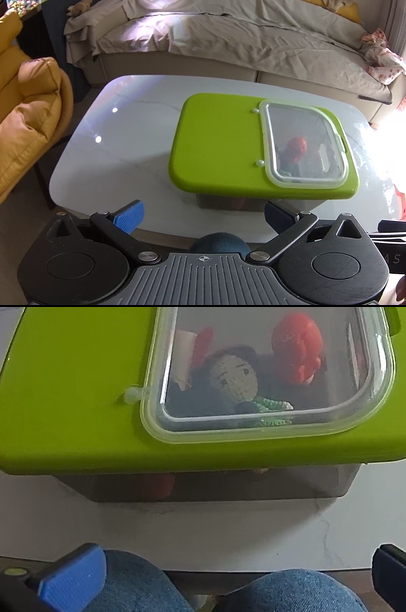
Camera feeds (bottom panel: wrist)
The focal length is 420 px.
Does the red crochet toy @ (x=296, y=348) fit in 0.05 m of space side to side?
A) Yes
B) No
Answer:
A
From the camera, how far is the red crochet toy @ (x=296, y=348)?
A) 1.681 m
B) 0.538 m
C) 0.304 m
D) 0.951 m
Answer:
C
